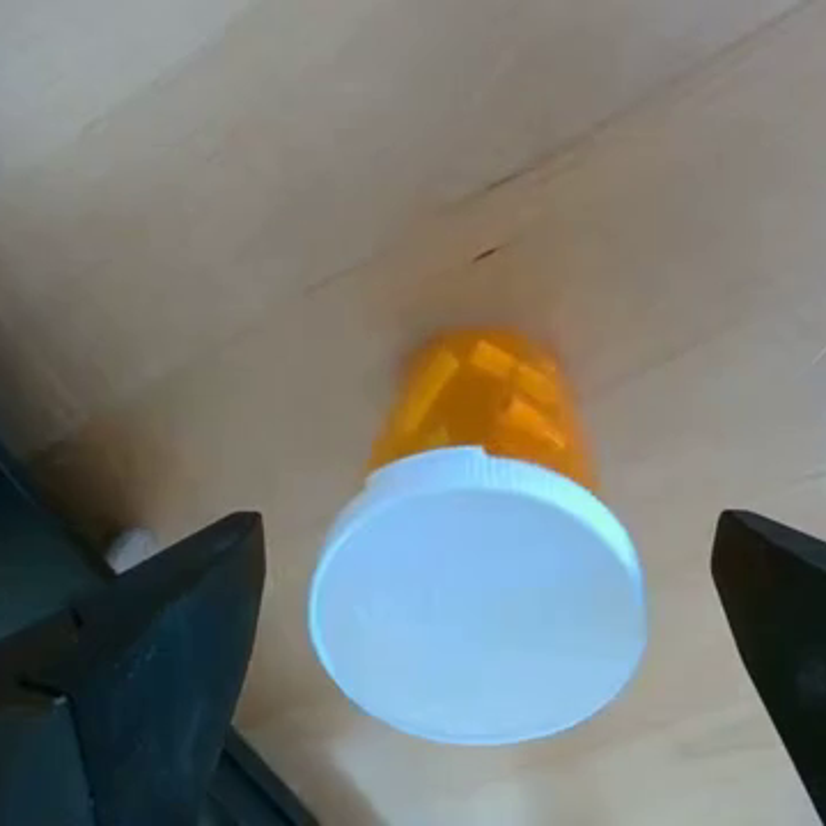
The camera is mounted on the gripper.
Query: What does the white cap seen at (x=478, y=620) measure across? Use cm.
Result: The white cap seen at (x=478, y=620): about 4.1 cm.
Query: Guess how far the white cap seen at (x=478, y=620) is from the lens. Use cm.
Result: I'd say 9.2 cm.
